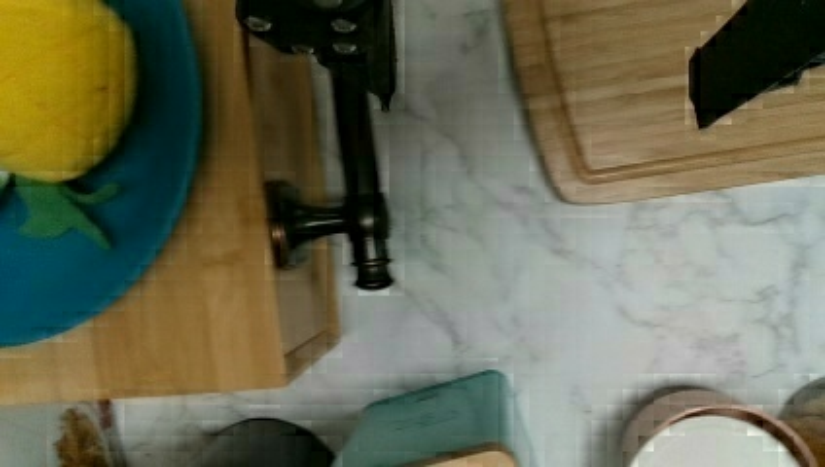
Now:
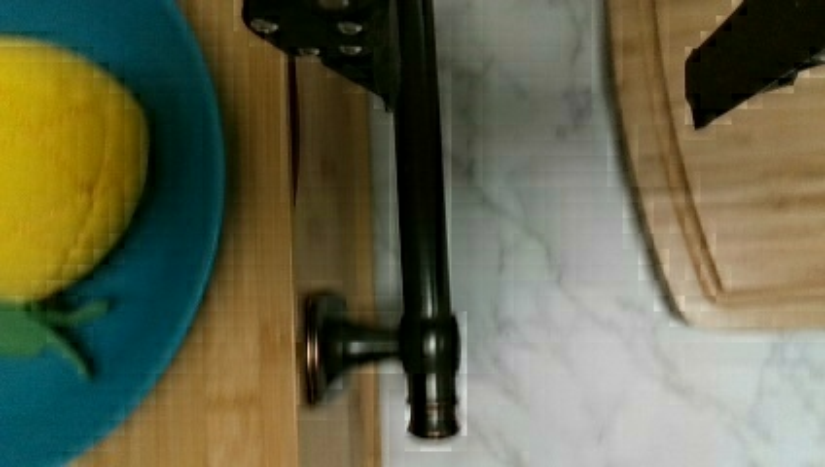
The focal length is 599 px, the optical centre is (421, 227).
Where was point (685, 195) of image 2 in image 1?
[559, 97]
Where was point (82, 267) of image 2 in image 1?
[97, 158]
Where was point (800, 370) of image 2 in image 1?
[651, 228]
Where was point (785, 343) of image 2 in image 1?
[639, 213]
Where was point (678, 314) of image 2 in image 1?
[558, 193]
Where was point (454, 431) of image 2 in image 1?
[389, 282]
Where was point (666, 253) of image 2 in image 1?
[548, 144]
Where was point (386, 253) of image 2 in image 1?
[328, 161]
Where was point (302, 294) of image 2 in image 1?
[265, 181]
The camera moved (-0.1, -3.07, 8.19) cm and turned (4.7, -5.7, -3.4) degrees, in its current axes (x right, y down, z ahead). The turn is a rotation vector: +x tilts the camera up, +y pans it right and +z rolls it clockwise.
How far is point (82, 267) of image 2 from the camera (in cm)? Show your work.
In image 1: (97, 158)
Lens distortion: small
Corrected for the turn = (97, 158) rotated by (-4.7, 5.7, 3.4) degrees = (175, 193)
Shift in x = 175 − 82 = 93 px
Pixels from centre = 175 − 421 = -246 px
Depth = (focal length × move right − pixels from centre × move ahead) ÷ shift = (599 × (-0.1) − (-246) × 8.19) ÷ 93 = (-59.9 − (-2014.74)) ÷ 93 = 1954.84 ÷ 93 = 21.0 cm
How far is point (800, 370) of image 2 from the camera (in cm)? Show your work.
In image 1: (651, 228)
Lens distortion: small
Corrected for the turn = (651, 228) rotated by (-4.7, 5.7, 3.4) degrees = (722, 295)
Shift in x = 722 − 800 = -78 px
Pixels from centre = 722 − 421 = 301 px
Depth = (focal length × move right − pixels from centre × move ahead) ÷ shift = (599 × (-0.1) − 301 × 8.19) ÷ (-78) = (-59.9 − 2465.19) ÷ (-78) = -2525.09 ÷ (-78) = 32.4 cm
